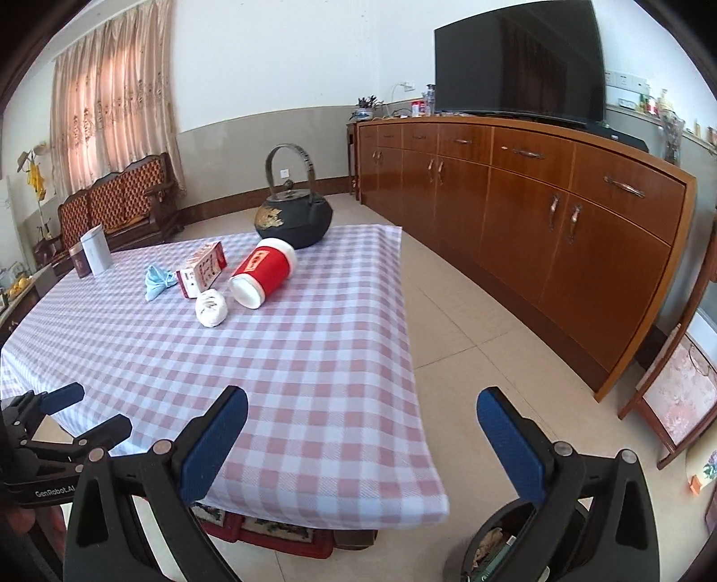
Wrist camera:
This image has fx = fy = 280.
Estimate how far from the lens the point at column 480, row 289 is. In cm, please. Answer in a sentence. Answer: The point at column 480, row 289 appears at a camera distance of 118.9 cm.
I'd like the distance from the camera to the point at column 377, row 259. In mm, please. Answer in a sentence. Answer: The point at column 377, row 259 lies at roughly 433 mm from the camera.
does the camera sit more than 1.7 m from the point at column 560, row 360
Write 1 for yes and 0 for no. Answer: 0
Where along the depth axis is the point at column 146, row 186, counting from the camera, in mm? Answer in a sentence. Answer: The distance between the lens and the point at column 146, row 186 is 1810 mm.
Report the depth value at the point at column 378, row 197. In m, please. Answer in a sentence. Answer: The point at column 378, row 197 lies at roughly 2.010 m from the camera.
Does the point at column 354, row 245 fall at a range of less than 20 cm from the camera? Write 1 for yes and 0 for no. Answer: 0
